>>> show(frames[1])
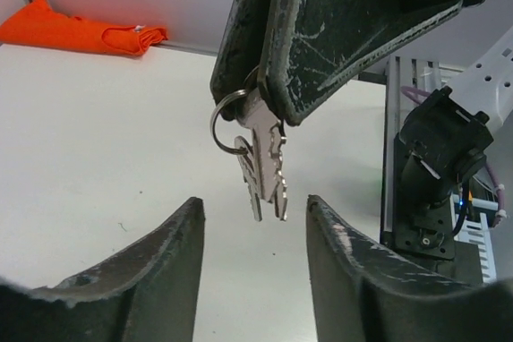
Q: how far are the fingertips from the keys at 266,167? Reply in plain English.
Right now, the keys at 266,167 is 1.8 inches from the gripper tips.

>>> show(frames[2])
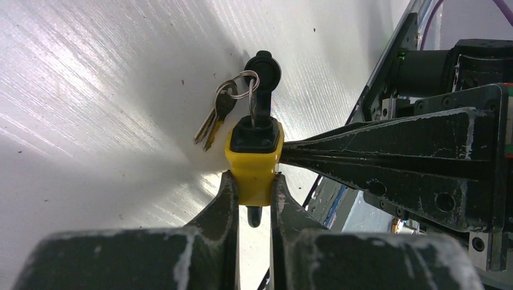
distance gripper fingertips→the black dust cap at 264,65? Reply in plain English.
The straight-line distance between the gripper tips and the black dust cap at 264,65 is 2.6 inches.

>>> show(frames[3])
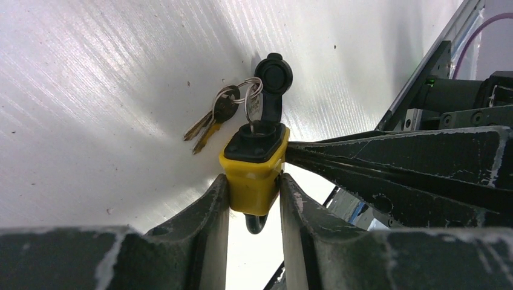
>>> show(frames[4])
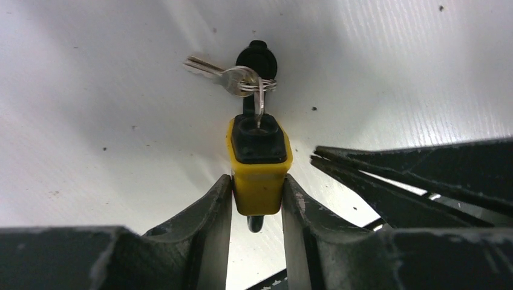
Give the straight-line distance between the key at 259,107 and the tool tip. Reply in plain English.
The Euclidean distance from the gripper fingertips to the key at 259,107 is 1.6 inches.

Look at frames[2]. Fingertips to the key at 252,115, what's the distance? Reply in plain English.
The distance separating the key at 252,115 from the fingertips is 1.4 inches.

